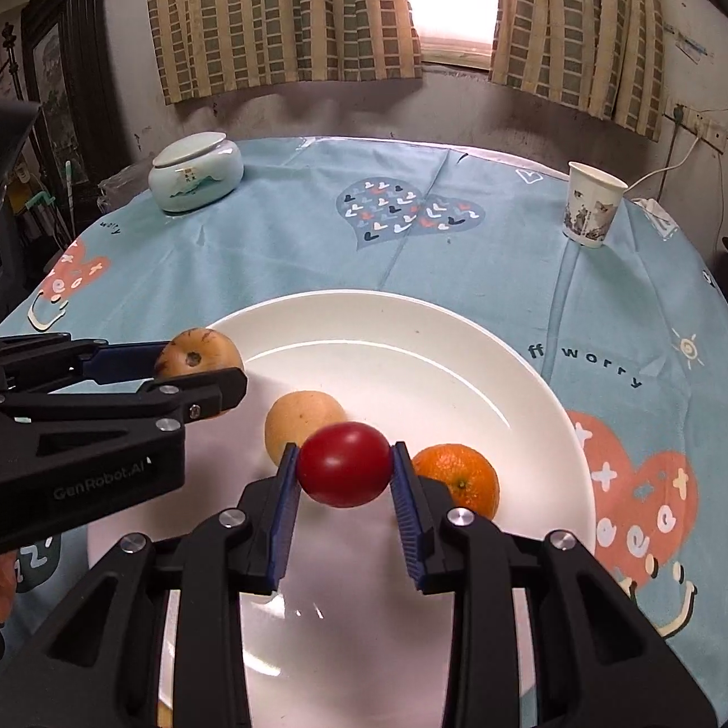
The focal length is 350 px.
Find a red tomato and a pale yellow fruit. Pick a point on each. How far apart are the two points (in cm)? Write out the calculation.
Red tomato: at (344, 471), depth ≈ 10.1 cm
Pale yellow fruit: at (299, 422), depth ≈ 16.0 cm
Difference across the image ≈ 2.2 cm
Depth difference = 16.0 - 10.1 = 5.9 cm
Distance = √(difference across the image² + depth difference²) = √(2.2² + 5.9²) = 6.3 cm
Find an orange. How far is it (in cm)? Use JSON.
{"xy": [459, 481], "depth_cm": 12.8}
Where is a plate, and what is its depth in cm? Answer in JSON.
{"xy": [409, 346], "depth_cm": 20.6}
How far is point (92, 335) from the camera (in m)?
0.26
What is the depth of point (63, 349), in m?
0.11
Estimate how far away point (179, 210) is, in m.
0.39
